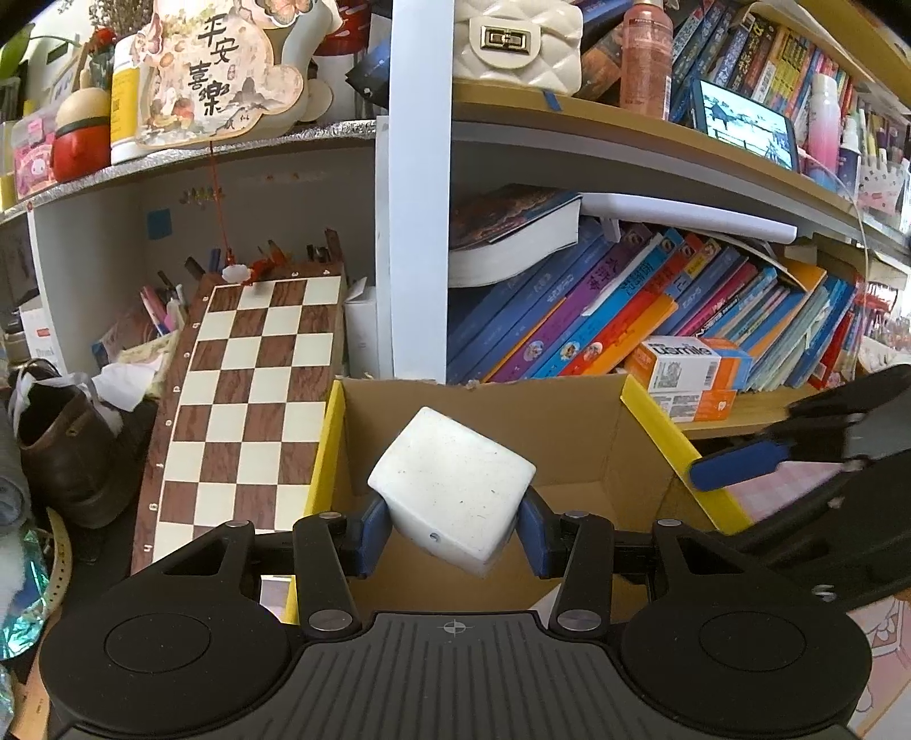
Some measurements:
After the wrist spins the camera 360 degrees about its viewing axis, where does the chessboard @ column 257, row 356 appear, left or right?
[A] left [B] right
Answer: A
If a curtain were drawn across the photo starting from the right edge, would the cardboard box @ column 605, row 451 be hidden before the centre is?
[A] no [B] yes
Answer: B
